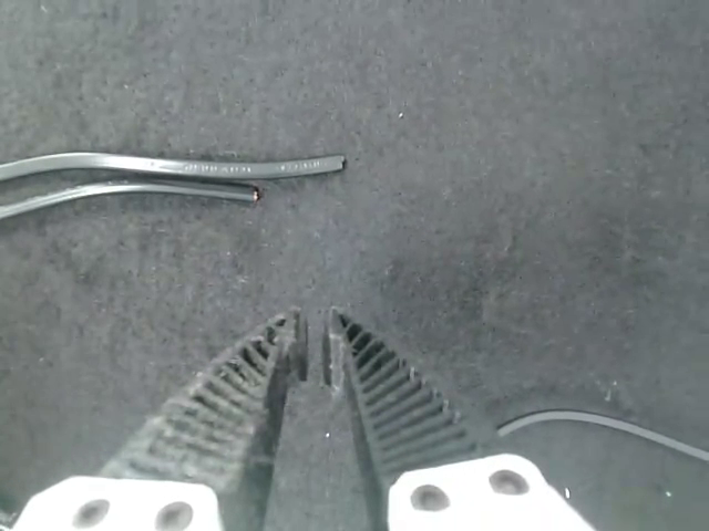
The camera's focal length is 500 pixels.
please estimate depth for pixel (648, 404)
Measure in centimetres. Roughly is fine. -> 16 cm.
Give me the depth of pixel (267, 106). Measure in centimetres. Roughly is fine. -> 16 cm.
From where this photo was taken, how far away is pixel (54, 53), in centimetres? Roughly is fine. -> 16 cm.
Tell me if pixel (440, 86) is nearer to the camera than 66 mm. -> No.
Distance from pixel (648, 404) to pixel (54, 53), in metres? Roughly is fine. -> 0.22 m.
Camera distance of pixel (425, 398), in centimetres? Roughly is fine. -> 10 cm.
